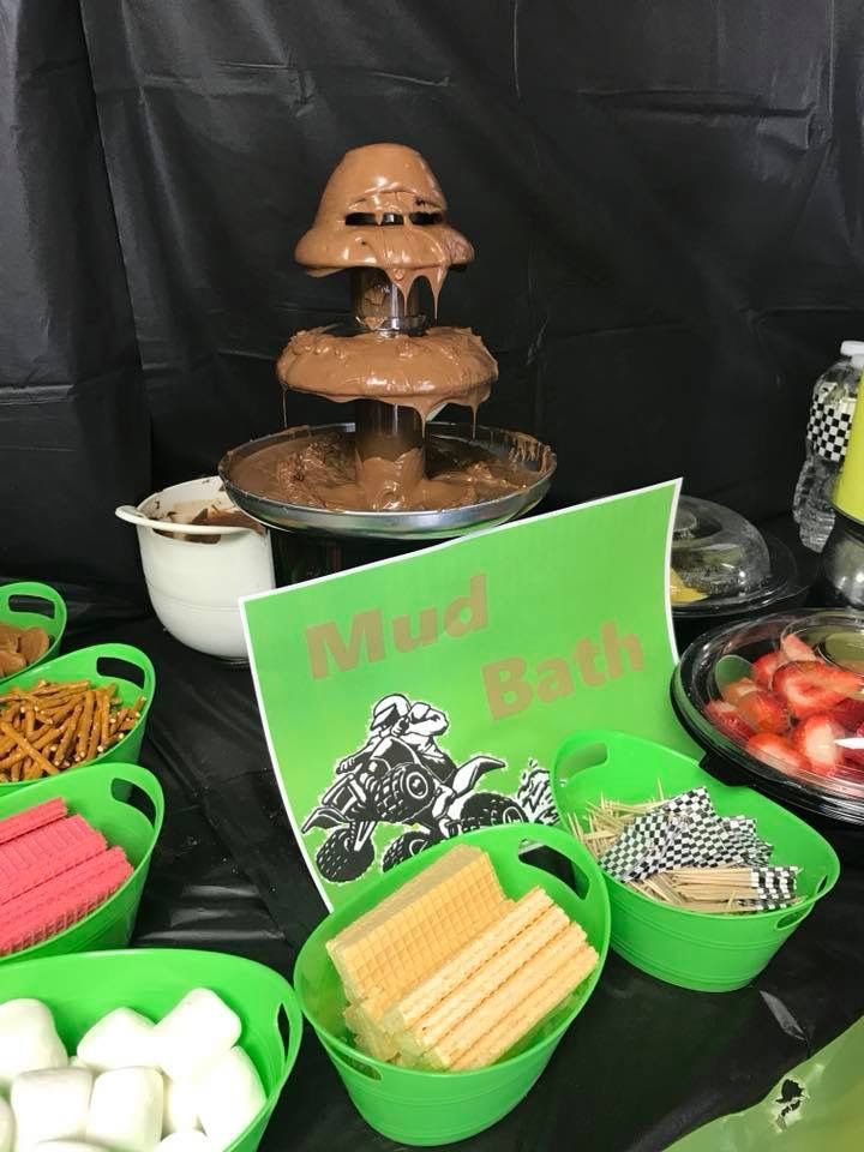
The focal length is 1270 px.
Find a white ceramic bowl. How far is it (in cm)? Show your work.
Position in the image: (202, 570)
Edge pixels: (175, 484), (228, 659)
Size in pixels = sqrt((228 - 175)^2 + (659 - 484)^2) = 183 px
Physical size ≈ 14.3 cm
Distance = focal length * physical size / size in pixels = 1270 * 14.3 / 183 = 99.2 cm
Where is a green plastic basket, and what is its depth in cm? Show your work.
Position in the image: (682, 928)
Edge pixels: (579, 733), (768, 959)
Size in pixels = sqrt((768 - 579)^2 + (959 - 733)^2) = 295 px
Physical size ≈ 17.5 cm
Distance = focal length * physical size / size in pixels = 1270 * 17.5 / 295 = 75.3 cm
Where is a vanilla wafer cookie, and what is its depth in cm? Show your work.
Position in the image: (489, 983)
Edge pixels: (405, 1055), (568, 918)
Size in pixels = sqrt((568 - 405)^2 + (1055 - 918)^2) = 213 px
Physical size ≈ 11.4 cm
Distance = focal length * physical size / size in pixels = 1270 * 11.4 / 213 = 68.0 cm
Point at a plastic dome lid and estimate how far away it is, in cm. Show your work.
Position in the image: (724, 561)
Edge pixels: (672, 534), (787, 593)
Size in pixels = sqrt((787 - 672)^2 + (593 - 534)^2) = 129 px
Physical size ≈ 11.1 cm
Distance = focal length * physical size / size in pixels = 1270 * 11.1 / 129 = 109.3 cm
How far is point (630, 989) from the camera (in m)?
0.752
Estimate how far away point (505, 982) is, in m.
0.685
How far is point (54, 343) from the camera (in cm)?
101.1
